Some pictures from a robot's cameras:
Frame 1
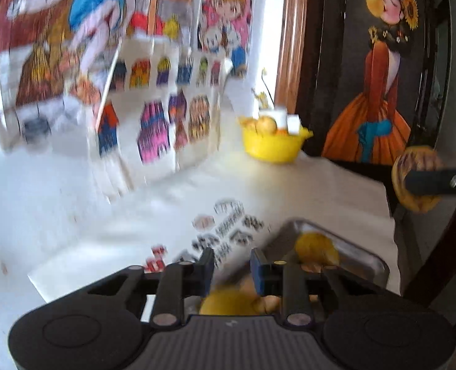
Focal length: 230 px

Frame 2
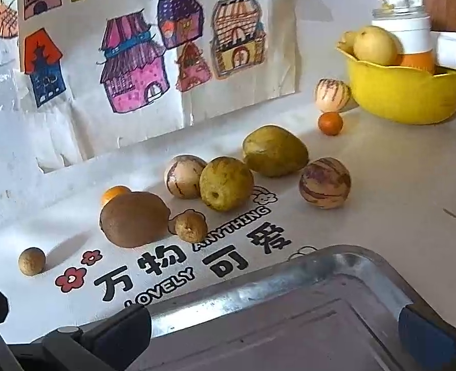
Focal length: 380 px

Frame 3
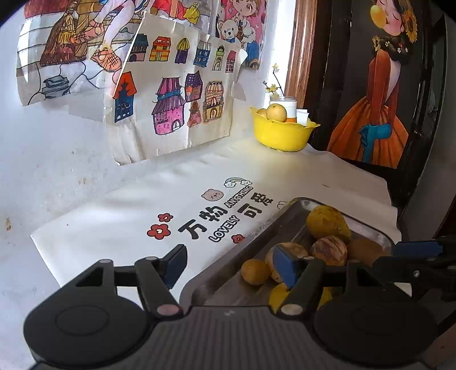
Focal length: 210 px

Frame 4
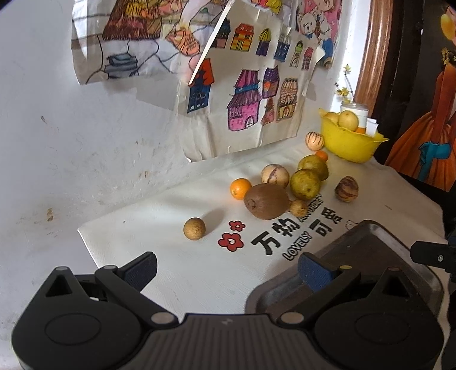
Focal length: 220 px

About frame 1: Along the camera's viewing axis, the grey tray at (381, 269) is 289 millimetres out.
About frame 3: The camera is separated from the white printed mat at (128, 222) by 273 millimetres.
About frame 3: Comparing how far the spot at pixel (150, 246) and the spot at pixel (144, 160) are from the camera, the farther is the spot at pixel (144, 160).
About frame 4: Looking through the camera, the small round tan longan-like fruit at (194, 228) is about 255 millimetres away.
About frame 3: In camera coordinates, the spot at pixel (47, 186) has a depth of 222 millimetres.
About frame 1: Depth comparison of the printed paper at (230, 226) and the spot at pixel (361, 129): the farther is the spot at pixel (361, 129).
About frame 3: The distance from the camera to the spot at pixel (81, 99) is 222 millimetres.
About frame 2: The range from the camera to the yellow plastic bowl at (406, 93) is 443 millimetres.
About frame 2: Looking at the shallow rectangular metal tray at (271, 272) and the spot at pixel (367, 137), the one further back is the spot at pixel (367, 137).
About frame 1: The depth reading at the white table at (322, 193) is 522 millimetres.
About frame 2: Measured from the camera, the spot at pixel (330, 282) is 292 millimetres away.
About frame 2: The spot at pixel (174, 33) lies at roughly 417 millimetres from the camera.
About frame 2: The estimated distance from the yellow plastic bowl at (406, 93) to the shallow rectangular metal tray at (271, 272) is 309 millimetres.
